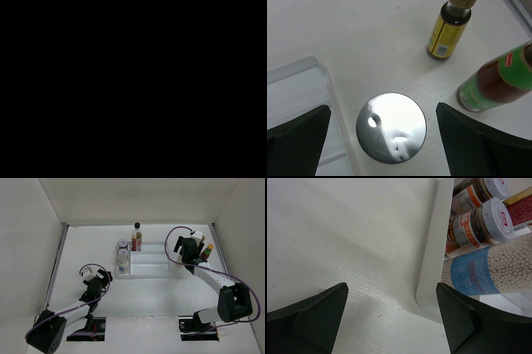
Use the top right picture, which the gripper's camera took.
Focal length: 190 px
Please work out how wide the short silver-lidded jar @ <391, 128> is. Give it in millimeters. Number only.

56

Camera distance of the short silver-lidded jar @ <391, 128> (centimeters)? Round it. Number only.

15

